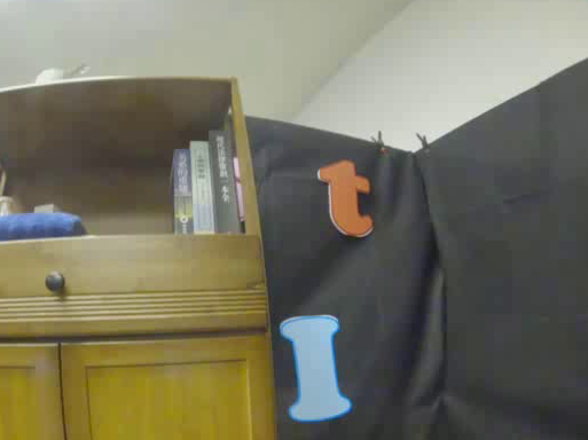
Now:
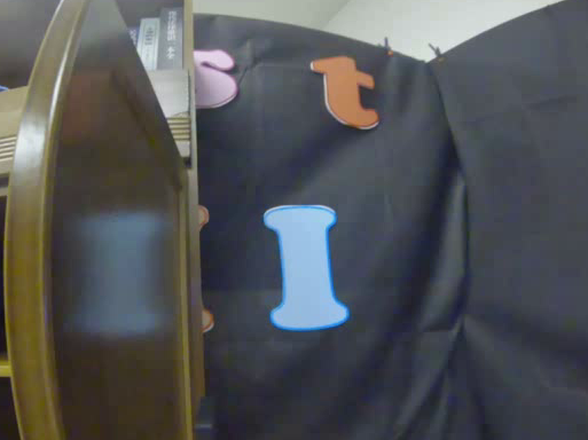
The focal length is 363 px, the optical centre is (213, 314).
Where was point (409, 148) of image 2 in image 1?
[399, 252]
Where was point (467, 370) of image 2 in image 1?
[448, 437]
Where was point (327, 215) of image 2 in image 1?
[332, 324]
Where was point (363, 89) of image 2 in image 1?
[361, 195]
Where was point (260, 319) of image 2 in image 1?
[280, 412]
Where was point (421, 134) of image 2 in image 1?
[408, 232]
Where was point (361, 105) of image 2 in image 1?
[359, 213]
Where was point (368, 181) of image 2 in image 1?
[365, 286]
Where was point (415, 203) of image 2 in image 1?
[403, 303]
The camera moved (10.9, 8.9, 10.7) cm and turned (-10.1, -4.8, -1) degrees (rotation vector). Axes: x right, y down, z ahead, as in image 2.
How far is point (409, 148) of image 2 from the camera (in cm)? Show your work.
In image 1: (399, 252)
Lens distortion: too large to triangulate
Depth ~ 57.1 cm
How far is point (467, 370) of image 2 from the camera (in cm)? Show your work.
In image 1: (448, 437)
Lens distortion: too large to triangulate
Depth ~ 56.7 cm
